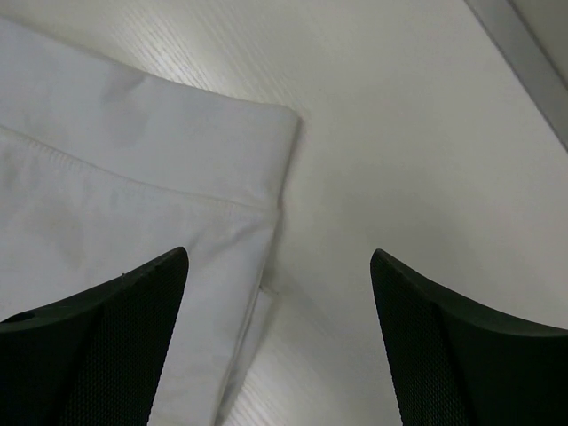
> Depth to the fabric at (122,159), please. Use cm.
22.8
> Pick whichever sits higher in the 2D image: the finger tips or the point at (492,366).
The finger tips
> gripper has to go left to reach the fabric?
Yes
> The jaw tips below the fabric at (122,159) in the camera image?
Yes
